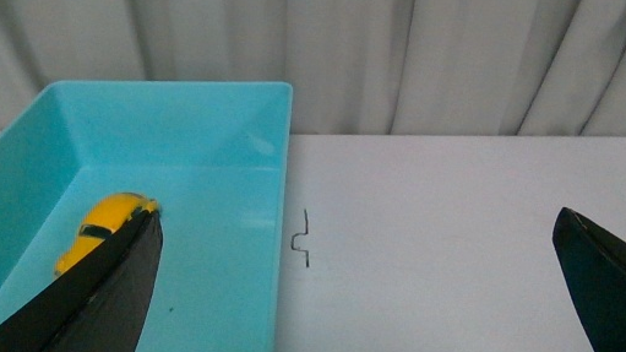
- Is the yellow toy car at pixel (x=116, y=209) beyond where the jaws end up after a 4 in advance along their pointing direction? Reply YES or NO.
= YES
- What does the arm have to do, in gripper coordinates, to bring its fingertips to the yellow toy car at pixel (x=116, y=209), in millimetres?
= left 165; down 203; forward 233
